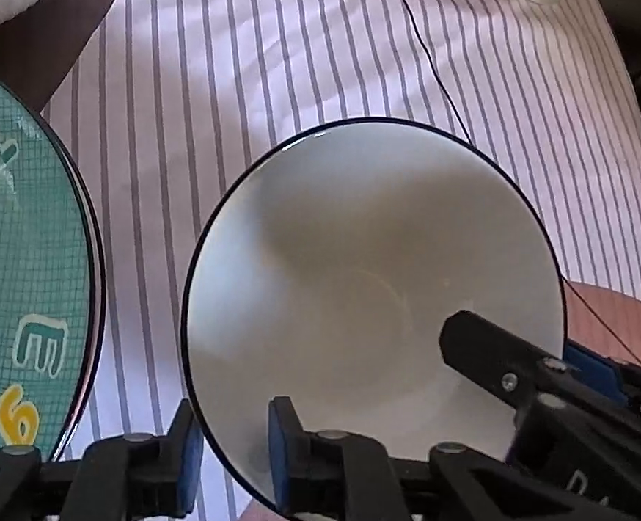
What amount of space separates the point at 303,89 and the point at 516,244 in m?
0.14

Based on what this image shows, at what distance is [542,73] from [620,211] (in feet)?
0.34

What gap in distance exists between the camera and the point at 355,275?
0.20 metres

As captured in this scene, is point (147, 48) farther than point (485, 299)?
Yes

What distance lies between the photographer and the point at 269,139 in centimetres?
25.2

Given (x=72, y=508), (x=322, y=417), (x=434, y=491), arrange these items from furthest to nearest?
(x=322, y=417), (x=434, y=491), (x=72, y=508)

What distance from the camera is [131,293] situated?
0.714 ft

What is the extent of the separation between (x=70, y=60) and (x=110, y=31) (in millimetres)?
24

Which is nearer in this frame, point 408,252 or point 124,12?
point 408,252

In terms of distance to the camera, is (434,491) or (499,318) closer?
(434,491)

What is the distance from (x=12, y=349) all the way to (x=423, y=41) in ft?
0.86

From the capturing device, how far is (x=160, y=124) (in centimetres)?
23.7

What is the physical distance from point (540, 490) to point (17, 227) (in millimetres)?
180

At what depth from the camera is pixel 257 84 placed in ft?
0.84

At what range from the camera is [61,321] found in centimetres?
16.6

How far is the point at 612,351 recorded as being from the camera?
0.989 feet

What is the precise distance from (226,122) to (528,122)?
0.18m

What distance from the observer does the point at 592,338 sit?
29.7cm

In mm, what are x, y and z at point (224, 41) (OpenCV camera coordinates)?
(-45, -109, 255)

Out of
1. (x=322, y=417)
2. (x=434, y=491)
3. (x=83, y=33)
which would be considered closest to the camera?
(x=434, y=491)

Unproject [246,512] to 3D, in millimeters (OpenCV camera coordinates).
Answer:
(-30, 108, 217)

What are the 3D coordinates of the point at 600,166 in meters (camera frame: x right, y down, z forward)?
(0.188, -0.063, 0.328)

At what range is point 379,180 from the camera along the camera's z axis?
18.5 centimetres
